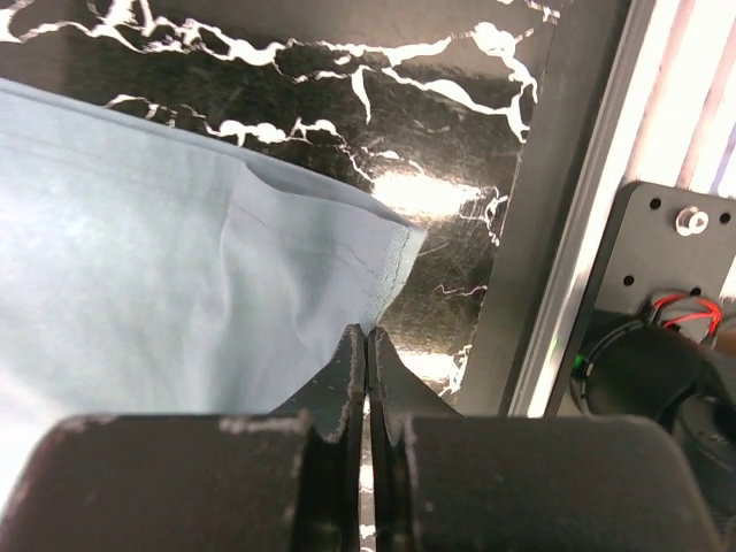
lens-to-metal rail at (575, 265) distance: 9.3 inches
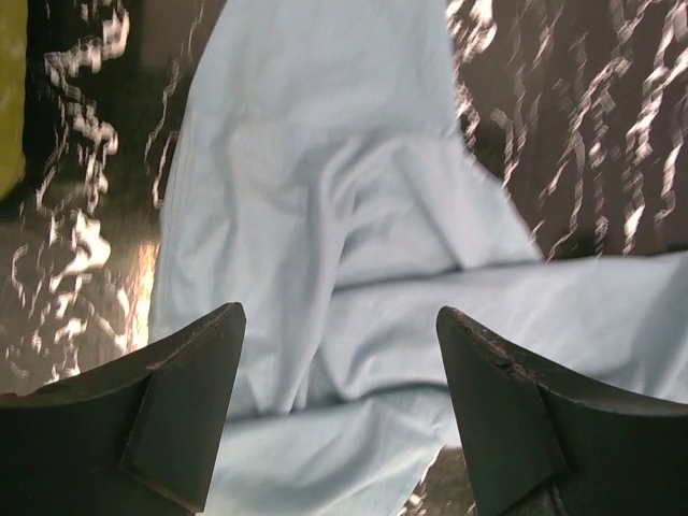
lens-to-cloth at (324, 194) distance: 13.0 inches
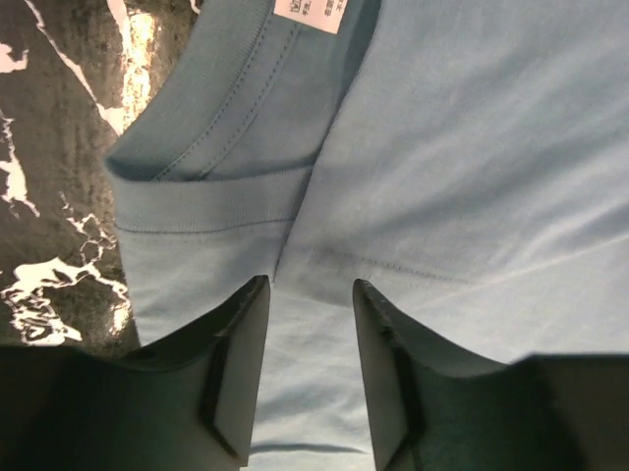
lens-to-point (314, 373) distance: 7.9 inches
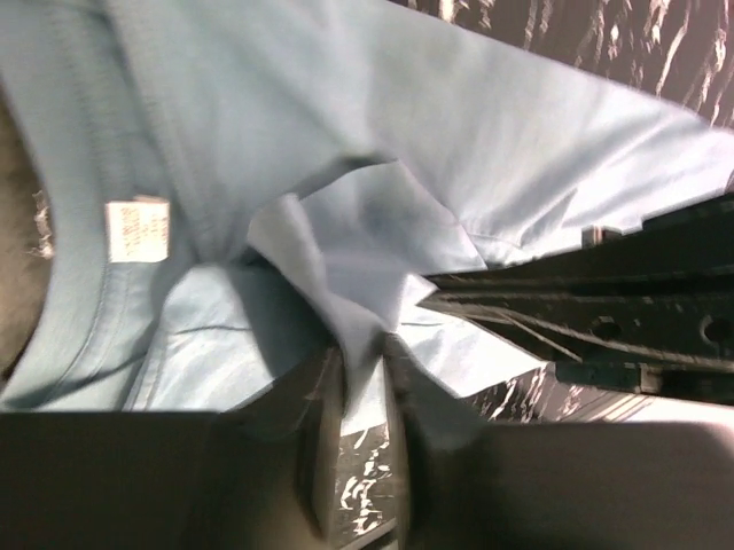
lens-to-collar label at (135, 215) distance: 6.6 inches
